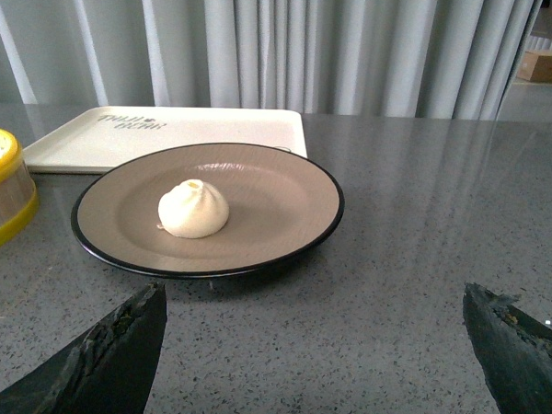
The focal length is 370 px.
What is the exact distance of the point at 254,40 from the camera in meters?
0.654

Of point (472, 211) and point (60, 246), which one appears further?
point (472, 211)

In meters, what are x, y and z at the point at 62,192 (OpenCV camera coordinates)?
(-0.246, -0.016, 0.419)

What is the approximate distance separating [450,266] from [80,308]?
29.8cm

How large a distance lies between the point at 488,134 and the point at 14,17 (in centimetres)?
86.6

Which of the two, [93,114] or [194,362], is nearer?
[194,362]

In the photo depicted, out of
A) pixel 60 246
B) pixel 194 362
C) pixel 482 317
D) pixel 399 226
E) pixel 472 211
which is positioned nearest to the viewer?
pixel 482 317

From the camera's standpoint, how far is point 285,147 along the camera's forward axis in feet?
1.818

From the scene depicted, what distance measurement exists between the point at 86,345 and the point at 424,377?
209 mm

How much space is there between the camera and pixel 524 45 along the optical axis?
25.01 inches

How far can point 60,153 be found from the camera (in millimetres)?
524

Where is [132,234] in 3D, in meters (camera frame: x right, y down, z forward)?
(-0.115, 0.022, 0.294)

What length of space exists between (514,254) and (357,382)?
0.700ft

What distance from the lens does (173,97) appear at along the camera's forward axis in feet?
2.338

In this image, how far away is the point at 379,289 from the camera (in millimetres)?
286

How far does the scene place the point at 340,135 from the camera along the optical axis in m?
0.613

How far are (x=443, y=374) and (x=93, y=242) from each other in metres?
0.244

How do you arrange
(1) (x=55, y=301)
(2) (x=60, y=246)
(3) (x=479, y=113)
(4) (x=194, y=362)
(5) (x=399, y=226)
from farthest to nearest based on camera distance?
(3) (x=479, y=113), (5) (x=399, y=226), (2) (x=60, y=246), (1) (x=55, y=301), (4) (x=194, y=362)

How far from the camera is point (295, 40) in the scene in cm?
65.0

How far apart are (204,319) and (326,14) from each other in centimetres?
58.3

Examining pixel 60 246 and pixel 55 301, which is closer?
pixel 55 301

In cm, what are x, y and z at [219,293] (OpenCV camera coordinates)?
(-4.3, 6.6, 27.9)

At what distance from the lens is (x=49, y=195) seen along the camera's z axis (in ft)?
1.360
